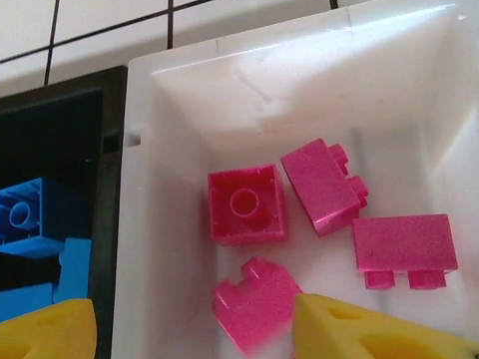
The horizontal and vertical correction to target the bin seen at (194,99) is 2 millimetres to the right and 27 millimetres up.
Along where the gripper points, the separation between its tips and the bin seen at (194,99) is 89 millimetres.
